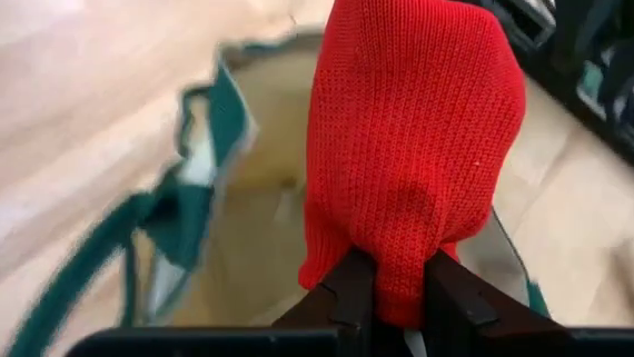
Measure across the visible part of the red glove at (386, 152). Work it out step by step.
Actual size ≈ 5.6 cm
Edge pixels: (307, 130), (496, 183)
Apparent size = √((496 - 307)² + (183 - 130)²) = 196 px
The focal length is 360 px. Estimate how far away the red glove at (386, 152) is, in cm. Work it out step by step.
Distance from the camera = focal length · actual size / apparent size = 360 · 5.6 / 196 = 10.3 cm
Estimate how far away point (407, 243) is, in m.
0.088
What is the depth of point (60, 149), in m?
0.233
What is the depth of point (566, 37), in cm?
17.9
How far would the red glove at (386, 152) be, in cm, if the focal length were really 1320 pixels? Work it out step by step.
Distance from the camera = focal length · actual size / apparent size = 1320 · 5.6 / 196 = 37.7 cm
